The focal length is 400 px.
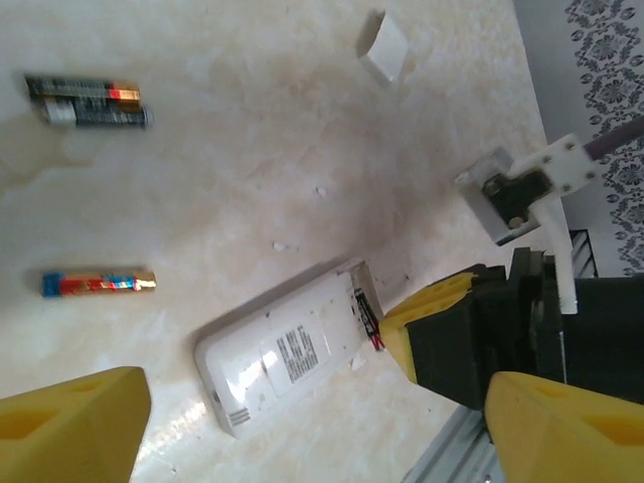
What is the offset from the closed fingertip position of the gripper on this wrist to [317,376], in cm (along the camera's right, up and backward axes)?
(0.0, -4.0, -12.8)

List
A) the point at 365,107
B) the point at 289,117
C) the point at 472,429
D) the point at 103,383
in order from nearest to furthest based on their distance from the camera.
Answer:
the point at 103,383 → the point at 289,117 → the point at 365,107 → the point at 472,429

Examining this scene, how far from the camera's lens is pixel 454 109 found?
0.384 meters

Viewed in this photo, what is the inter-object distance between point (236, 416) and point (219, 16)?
0.215 metres

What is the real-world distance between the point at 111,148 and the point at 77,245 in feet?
0.151

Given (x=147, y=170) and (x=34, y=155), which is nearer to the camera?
(x=34, y=155)

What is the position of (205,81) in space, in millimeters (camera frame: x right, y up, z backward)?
(-59, 89, -213)

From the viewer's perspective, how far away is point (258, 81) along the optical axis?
235 mm

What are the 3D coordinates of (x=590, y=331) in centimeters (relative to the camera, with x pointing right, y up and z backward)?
(12.3, -3.9, -17.4)

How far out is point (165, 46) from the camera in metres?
0.200

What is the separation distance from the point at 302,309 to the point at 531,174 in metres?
0.129

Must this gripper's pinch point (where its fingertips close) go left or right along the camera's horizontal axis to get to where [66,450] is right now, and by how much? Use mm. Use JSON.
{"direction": "left", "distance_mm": 42}

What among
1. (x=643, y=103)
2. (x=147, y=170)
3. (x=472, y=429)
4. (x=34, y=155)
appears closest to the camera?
(x=34, y=155)

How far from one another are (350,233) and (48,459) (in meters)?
0.227

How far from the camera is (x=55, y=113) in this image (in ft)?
0.523

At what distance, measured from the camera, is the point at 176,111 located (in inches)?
7.89

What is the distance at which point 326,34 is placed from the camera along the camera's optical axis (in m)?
0.278

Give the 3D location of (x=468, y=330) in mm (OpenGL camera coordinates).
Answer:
(74, -41, -191)

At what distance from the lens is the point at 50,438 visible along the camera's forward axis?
6.1 cm

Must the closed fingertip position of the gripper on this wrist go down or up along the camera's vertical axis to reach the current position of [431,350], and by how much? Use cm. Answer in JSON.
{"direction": "down", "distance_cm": 2.1}

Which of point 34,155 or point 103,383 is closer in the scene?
point 103,383

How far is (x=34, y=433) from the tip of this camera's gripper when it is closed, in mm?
55

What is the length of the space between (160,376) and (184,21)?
0.595 ft

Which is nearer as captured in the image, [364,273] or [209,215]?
[209,215]

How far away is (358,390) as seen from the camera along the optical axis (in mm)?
264

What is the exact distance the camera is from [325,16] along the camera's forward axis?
279 millimetres

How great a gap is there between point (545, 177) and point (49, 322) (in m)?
0.209
